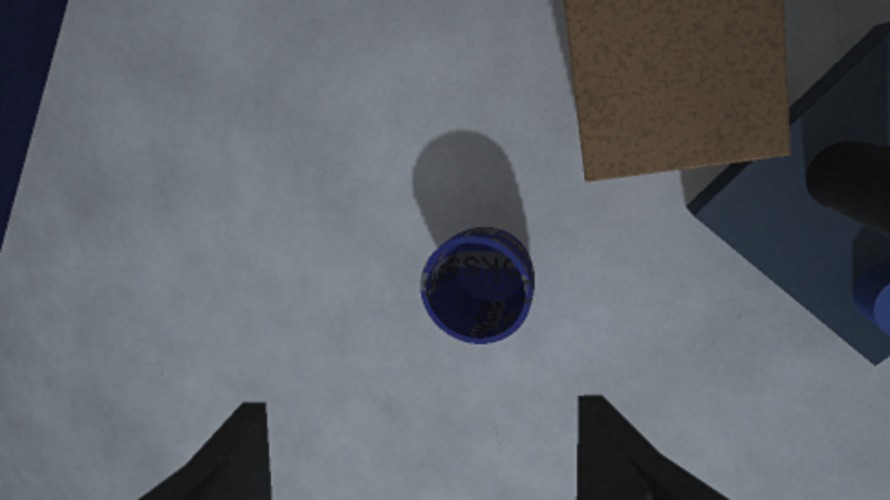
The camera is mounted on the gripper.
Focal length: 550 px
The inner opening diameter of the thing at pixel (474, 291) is 1.6 inches.
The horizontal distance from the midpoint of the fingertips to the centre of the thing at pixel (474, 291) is 0.5 inches.
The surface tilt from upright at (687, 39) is 90 degrees.
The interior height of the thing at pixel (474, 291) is 1.3 inches.
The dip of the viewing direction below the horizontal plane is 69 degrees.
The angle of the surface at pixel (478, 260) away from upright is 90 degrees.
